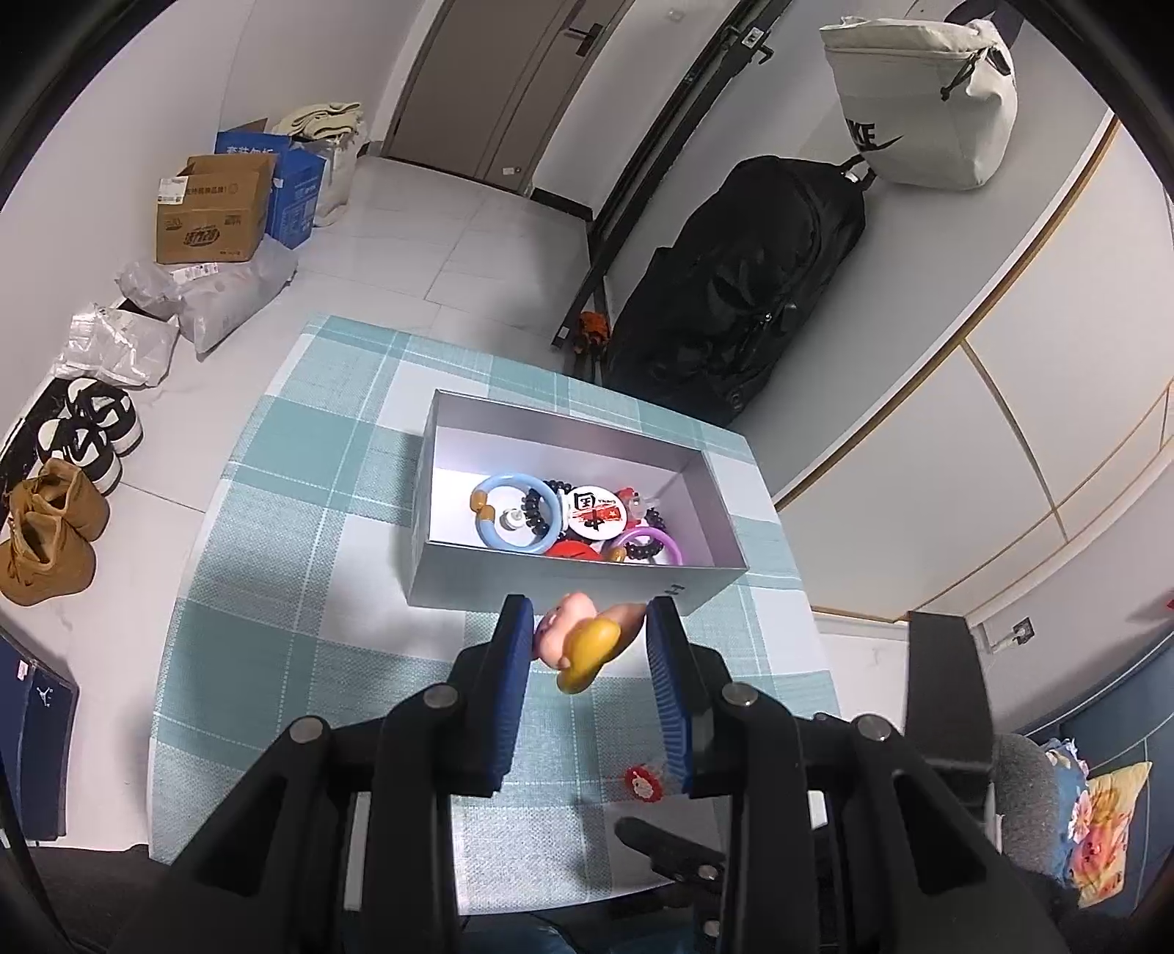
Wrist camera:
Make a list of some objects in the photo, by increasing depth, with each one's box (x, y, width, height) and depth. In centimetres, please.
red round trinket: [624, 765, 40, 38], 19.2 cm
blue ring: [473, 473, 90, 81], 25.3 cm
gray box: [406, 390, 340, 223], 25.8 cm
red round trinket: [544, 539, 58, 22], 26.9 cm
white round badge: [564, 486, 63, 55], 29.0 cm
black backpack: [602, 156, 270, 270], 50.6 cm
blue box: [215, 130, 111, 119], 75.9 cm

